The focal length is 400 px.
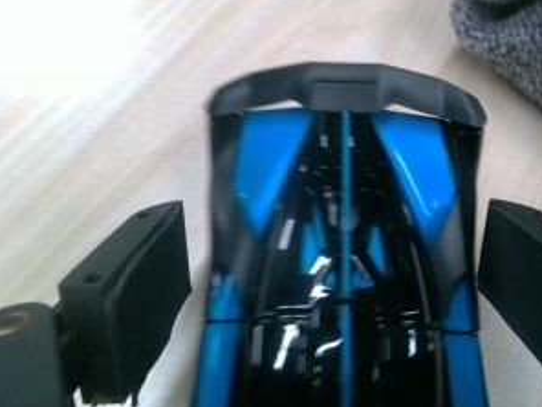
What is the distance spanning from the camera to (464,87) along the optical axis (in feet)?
0.444

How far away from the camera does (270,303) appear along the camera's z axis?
7.7 cm

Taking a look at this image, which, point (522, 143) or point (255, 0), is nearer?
point (522, 143)

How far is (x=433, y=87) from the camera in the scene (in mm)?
82

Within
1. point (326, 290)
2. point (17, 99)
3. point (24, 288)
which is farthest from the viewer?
point (17, 99)

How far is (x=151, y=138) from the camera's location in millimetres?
133

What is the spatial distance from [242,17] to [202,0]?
0.018 m

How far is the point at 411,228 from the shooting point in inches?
3.04

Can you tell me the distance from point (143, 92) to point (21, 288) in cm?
7.2

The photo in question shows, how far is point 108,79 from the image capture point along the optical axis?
142mm

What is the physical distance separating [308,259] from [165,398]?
59 mm

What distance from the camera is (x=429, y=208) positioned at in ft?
0.254

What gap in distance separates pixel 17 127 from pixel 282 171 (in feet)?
0.345

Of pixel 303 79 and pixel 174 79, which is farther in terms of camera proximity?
pixel 174 79

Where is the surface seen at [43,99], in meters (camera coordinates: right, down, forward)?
(-0.078, -0.036, 0.140)

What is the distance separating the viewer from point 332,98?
8.1 centimetres

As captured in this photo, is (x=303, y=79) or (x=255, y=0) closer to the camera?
(x=303, y=79)

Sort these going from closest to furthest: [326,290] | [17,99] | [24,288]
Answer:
1. [326,290]
2. [24,288]
3. [17,99]

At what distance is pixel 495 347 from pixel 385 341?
50mm

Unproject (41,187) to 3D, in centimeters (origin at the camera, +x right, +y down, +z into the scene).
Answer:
(-7.2, -0.5, 12.8)

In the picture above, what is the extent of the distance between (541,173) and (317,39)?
9.0 centimetres

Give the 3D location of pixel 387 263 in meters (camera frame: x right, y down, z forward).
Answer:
(0.023, 0.012, 0.077)

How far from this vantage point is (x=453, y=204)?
0.077 m
